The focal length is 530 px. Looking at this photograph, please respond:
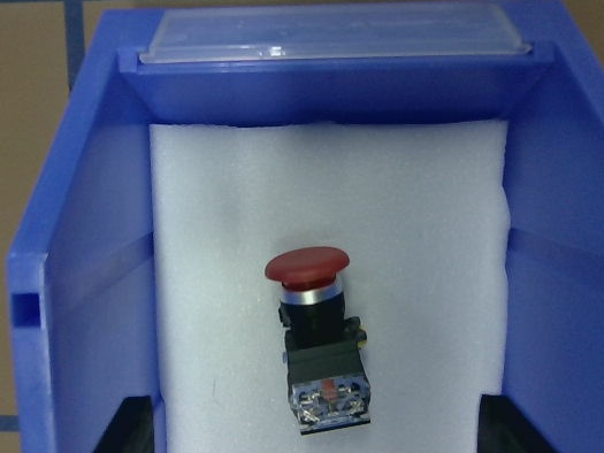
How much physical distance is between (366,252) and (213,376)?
3.87 inches

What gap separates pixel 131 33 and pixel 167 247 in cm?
9.9

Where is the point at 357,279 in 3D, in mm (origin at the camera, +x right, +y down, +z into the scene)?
(27, 26, 263)

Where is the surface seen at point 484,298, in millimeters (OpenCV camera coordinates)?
(89, 35, 265)

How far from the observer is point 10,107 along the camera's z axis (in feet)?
0.911

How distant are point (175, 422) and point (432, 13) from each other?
0.228m

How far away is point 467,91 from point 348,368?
132 mm

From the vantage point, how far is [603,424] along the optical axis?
0.189 m

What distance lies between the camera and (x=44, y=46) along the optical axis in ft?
0.899

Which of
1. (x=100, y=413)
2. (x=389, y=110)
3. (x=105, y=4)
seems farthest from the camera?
(x=105, y=4)

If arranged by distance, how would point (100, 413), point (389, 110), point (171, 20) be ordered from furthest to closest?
point (389, 110)
point (171, 20)
point (100, 413)

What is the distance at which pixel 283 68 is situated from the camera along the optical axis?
0.214m

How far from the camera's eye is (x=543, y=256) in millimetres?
228

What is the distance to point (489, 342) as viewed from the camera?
0.880 ft

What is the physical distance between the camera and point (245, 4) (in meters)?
0.275

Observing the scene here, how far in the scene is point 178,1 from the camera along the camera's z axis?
27.3 centimetres

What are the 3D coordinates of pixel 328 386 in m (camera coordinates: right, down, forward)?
(0.012, 0.071, 0.239)

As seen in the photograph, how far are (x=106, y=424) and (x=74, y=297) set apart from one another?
0.058 m

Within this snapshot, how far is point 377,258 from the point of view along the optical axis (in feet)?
0.859

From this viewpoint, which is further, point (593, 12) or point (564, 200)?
point (593, 12)

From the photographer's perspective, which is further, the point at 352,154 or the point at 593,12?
the point at 593,12

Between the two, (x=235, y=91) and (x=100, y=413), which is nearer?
(x=100, y=413)

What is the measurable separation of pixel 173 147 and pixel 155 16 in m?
0.059
